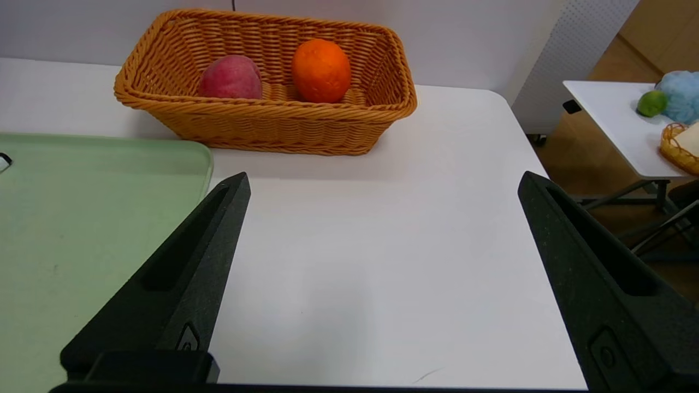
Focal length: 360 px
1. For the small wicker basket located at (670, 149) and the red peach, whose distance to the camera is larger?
the small wicker basket
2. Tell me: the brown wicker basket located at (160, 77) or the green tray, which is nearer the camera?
the green tray
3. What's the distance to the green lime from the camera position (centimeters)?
99.7 cm
